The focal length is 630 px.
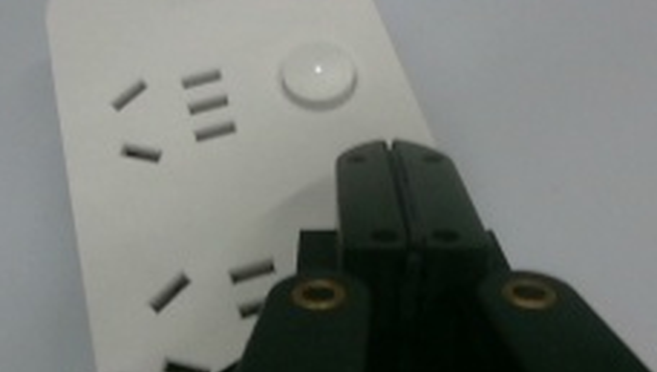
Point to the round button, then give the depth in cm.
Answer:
(318, 79), 12.5 cm

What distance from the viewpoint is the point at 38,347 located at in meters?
0.13

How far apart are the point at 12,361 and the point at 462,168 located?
4.30 inches

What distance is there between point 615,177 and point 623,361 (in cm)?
9.6

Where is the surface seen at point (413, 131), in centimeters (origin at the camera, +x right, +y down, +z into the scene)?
(1.6, -1.0, 12.1)

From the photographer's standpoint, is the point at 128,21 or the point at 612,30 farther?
the point at 612,30

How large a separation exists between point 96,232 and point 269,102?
4.0cm

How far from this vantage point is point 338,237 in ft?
0.28

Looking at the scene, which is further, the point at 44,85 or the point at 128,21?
the point at 44,85

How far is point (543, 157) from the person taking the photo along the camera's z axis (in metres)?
0.15

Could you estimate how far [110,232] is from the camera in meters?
0.11

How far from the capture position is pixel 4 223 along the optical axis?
0.481ft

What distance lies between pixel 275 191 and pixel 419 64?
6.9cm

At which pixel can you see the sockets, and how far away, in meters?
[168,111], 0.124 meters

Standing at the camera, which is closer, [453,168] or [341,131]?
[453,168]

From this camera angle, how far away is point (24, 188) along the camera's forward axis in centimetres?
15.1

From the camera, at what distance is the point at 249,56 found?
0.13 m

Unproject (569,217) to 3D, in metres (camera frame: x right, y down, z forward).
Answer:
(0.056, 0.007, 0.144)

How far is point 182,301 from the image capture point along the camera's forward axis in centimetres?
10.7
